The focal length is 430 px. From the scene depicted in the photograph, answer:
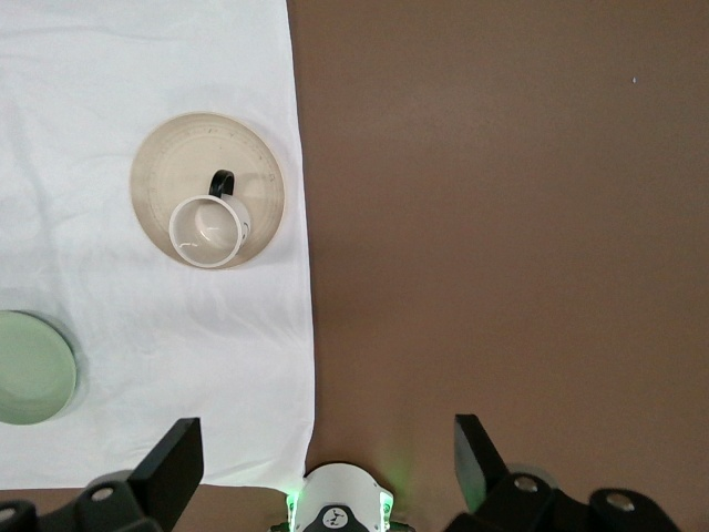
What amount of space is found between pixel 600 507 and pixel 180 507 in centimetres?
11.5

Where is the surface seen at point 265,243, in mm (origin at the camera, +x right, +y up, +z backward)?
(-136, 36, -634)

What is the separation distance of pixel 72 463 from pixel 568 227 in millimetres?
910

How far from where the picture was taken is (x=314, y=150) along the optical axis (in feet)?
2.031

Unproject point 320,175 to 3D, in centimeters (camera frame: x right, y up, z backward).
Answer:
(-5.3, 13.5, -62.7)

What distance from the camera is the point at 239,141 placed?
23.94 inches

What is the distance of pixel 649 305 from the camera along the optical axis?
0.665 meters

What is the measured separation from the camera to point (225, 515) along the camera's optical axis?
2.508 ft

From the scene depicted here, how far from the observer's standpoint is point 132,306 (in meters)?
0.672

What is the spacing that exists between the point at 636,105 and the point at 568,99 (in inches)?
3.81

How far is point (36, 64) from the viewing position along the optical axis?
593 mm

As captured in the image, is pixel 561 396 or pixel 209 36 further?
pixel 561 396

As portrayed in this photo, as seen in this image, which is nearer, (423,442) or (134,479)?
(134,479)

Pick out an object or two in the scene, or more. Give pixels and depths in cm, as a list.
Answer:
- mug (208,232): 63.7 cm
- plate (165,166): 61.6 cm

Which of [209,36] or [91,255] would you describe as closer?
[209,36]

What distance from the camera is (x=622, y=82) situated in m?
0.594

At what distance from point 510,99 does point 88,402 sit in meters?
0.819

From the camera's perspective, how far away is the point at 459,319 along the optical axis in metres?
0.674
